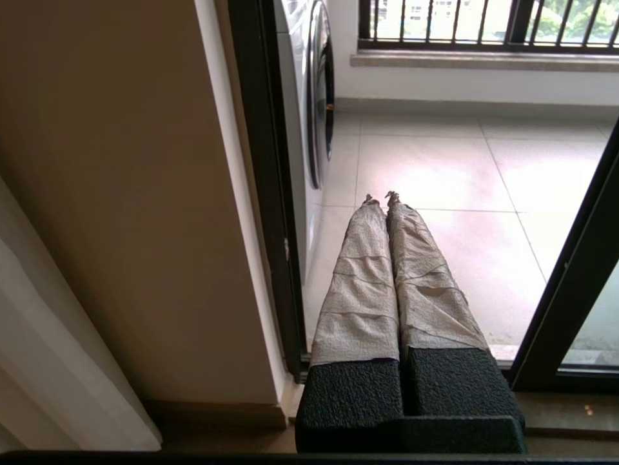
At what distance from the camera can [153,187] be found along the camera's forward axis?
462 millimetres

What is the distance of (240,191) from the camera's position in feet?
1.632

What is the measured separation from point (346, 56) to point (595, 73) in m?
1.184

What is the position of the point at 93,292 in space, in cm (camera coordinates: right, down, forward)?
(-28.1, 7.9, 57.1)

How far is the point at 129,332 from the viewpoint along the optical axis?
24.83 inches

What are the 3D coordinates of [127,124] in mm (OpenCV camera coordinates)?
(-172, -103, 415)

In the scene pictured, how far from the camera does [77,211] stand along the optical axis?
1.589 ft

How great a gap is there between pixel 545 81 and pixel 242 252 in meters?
1.998

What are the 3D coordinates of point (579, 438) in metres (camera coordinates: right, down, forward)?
(0.598, 0.455, 0.855)

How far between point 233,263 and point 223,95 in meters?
0.206

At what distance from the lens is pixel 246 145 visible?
20.02 inches

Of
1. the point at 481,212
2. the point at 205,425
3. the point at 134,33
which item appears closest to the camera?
the point at 134,33

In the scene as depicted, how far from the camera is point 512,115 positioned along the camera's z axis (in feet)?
6.330

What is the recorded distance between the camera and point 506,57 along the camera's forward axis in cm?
191.0

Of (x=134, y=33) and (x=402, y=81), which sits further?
(x=402, y=81)

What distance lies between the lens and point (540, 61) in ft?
6.105

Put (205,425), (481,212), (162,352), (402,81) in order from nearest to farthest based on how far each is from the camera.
(162,352) < (205,425) < (481,212) < (402,81)

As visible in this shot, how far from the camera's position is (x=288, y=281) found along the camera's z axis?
26.49 inches

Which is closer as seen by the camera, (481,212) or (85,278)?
(85,278)

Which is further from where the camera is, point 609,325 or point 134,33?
point 609,325

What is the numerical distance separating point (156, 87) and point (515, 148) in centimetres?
171.4

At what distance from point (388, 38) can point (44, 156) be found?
6.895ft

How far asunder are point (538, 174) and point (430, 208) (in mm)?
492
